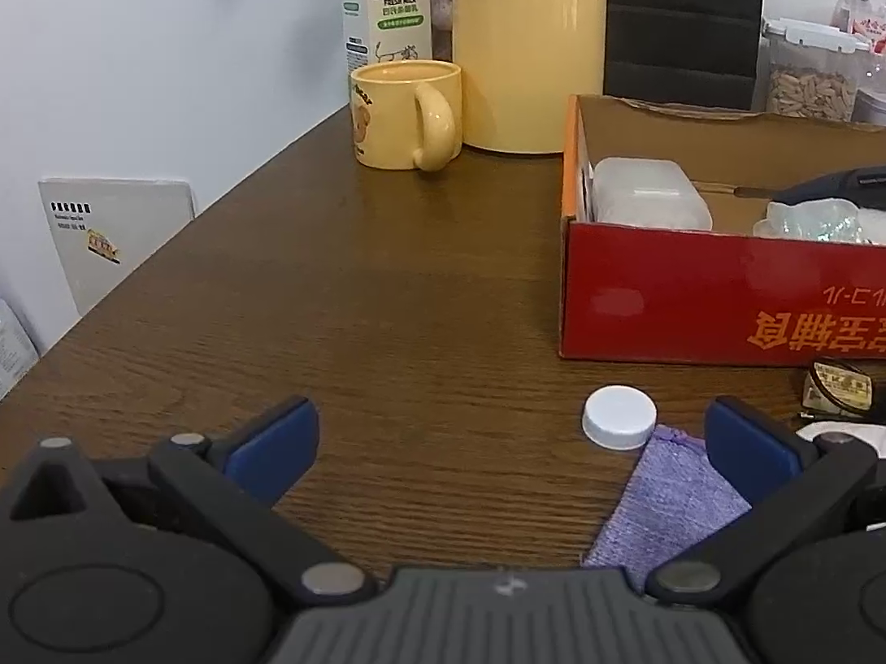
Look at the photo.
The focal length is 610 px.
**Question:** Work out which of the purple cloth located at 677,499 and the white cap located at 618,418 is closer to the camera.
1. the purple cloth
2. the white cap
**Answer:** 1

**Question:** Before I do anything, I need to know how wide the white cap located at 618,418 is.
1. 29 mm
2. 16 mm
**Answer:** 1

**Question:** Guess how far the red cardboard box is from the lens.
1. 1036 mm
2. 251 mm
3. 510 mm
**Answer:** 2

